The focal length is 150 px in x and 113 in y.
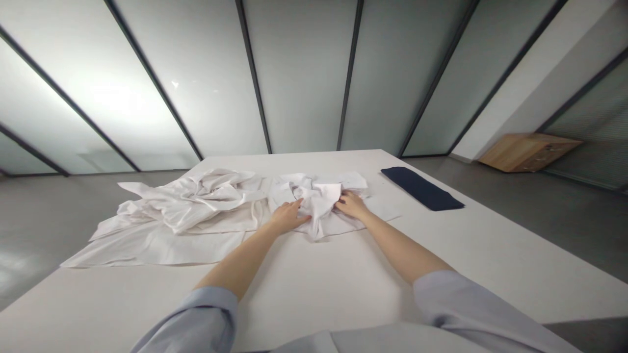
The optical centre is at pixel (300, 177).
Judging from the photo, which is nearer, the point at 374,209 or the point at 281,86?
the point at 374,209

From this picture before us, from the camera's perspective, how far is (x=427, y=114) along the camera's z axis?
1945 millimetres

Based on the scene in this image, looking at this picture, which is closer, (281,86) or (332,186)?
(332,186)

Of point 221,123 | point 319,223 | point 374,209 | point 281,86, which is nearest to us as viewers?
point 319,223

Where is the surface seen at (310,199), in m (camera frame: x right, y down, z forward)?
(0.035, 0.106, 0.551)

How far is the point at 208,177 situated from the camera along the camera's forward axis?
61.1 cm

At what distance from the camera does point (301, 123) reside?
1.951 m

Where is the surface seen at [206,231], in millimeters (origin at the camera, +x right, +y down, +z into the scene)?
(-271, 207, 442)

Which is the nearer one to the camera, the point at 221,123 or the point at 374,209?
the point at 374,209

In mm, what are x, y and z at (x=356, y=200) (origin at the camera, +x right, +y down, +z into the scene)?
(181, 100, 491)

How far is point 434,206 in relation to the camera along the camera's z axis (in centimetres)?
51.8

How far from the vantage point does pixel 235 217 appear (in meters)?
0.486

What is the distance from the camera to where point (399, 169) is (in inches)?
28.54

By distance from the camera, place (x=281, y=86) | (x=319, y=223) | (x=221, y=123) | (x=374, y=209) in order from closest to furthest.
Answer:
(x=319, y=223) < (x=374, y=209) < (x=281, y=86) < (x=221, y=123)

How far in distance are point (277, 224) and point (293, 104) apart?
6.118ft

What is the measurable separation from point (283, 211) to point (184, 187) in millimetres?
384

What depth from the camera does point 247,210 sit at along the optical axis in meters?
0.504

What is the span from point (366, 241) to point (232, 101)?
2.083m

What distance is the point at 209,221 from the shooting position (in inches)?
18.58

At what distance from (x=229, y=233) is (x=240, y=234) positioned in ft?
0.105

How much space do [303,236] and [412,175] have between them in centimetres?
59.4

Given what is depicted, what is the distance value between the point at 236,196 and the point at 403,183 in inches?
26.36

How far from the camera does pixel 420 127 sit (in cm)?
210.4
